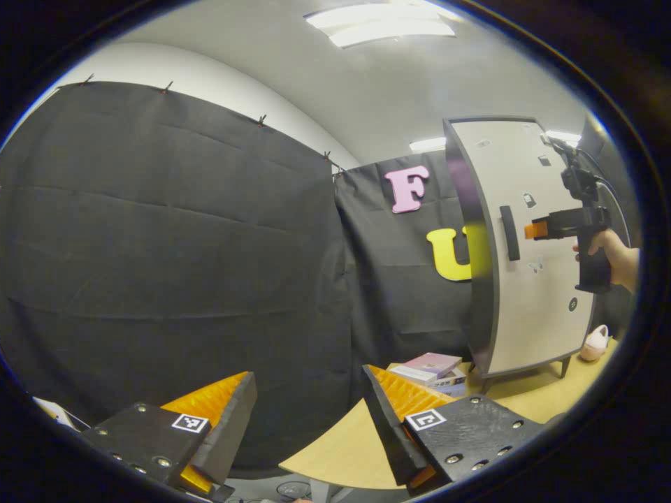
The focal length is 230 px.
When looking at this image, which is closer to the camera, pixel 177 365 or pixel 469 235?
pixel 177 365

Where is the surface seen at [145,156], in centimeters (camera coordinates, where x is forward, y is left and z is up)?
(46.1, 59.8, 36.4)

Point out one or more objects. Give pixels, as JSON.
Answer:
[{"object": "handle", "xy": [509, 232]}, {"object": "cabinet", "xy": [526, 279]}, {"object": "table", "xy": [344, 447]}]

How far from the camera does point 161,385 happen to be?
15.18 inches

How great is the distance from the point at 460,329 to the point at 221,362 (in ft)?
3.512

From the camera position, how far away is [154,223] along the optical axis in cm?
49.3

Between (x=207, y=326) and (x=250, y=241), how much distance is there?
399 mm

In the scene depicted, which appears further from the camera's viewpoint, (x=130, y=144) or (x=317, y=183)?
(x=317, y=183)

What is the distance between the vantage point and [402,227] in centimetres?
126.4

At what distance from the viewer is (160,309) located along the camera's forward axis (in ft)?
1.536

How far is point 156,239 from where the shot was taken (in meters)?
0.497

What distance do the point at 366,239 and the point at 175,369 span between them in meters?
1.188

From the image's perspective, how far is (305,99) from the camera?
1.978m

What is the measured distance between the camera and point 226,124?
77.7 centimetres

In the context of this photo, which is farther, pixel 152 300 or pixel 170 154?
pixel 170 154

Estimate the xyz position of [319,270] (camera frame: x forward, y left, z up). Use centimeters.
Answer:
(114.2, 8.3, -10.9)

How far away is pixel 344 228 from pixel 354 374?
39.51 inches

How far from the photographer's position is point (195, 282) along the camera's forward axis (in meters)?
0.587
